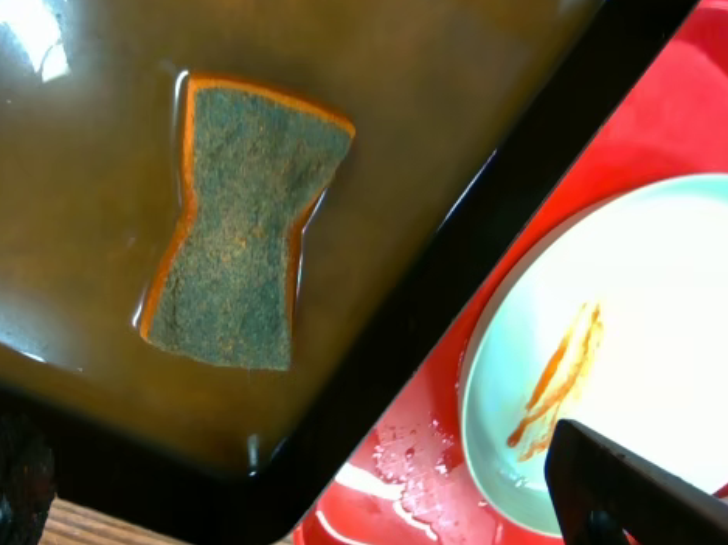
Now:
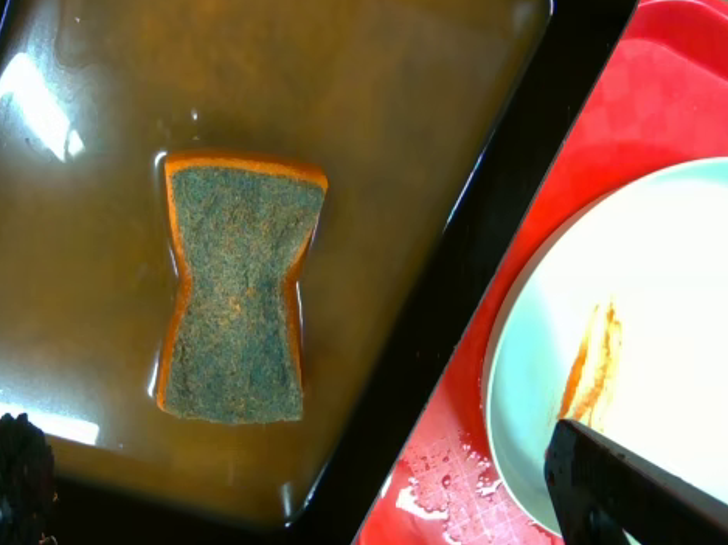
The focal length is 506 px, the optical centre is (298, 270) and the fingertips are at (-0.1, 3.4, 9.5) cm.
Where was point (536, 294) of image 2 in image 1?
[529, 287]
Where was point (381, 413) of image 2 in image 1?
[364, 377]
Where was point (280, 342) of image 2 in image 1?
[278, 288]
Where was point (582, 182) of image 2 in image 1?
[595, 180]
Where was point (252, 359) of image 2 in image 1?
[248, 301]
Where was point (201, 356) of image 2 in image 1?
[195, 290]
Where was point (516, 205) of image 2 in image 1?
[538, 187]
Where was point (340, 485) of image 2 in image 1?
[312, 442]
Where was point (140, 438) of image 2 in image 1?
[115, 366]
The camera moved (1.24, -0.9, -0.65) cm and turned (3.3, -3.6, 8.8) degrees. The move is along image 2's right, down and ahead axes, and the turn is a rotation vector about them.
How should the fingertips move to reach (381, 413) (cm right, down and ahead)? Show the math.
Same point in image 1: (364, 377)
Lens distortion: small
Corrected for the turn = (364, 377) rotated by (-3.3, 3.6, -8.8) degrees = (416, 395)
Shift in x = 416 - 381 = 35 px
Pixels from centre = 416 - 298 = 118 px
Depth = (focal length × move right - pixels from centre × move ahead) / shift = (506 × 1.24 - 118 × (-0.65)) / 35 = (627.44 - (-76.7)) / 35 = 704.14 / 35 = 20.1 cm
Right of the camera = (x - centre x) × depth / focal length = (381 - 298) × 20.1 / 506 = 3.3 cm
Down from the camera = (y - centre y) × depth / focal length = (413 - 270) × 20.1 / 506 = 5.7 cm
From the fingertips = (right, down, depth) - fingertips = (3.3, 5.7, 20.1) - (-0.1, 3.4, 9.5) = (3.4, 2.3, 10.6) cm
Would the fingertips close on that exact spot? no
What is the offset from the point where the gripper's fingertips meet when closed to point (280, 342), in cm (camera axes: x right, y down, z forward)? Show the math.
Same point in image 1: (278, 288)
Lens distortion: small
Corrected for the turn = (278, 288) rotated by (-3.3, 3.6, -8.8) degrees = (315, 318)
Shift in x = 315 - 280 = 35 px
Pixels from centre = 315 - 298 = 17 px
Depth = (focal length × move right - pixels from centre × move ahead) / shift = (506 × 1.24 - 17 × (-0.65)) / 35 = (627.44 - (-11.05)) / 35 = 638.49 / 35 = 18.2 cm
Right of the camera = (x - centre x) × depth / focal length = (280 - 298) × 18.2 / 506 = -0.6 cm
Down from the camera = (y - centre y) × depth / focal length = (342 - 270) × 18.2 / 506 = 2.6 cm
From the fingertips = (right, down, depth) - fingertips = (-0.6, 2.6, 18.2) - (-0.1, 3.4, 9.5) = (-0.5, -0.8, 8.7) cm
Would the fingertips close on that exact spot? no
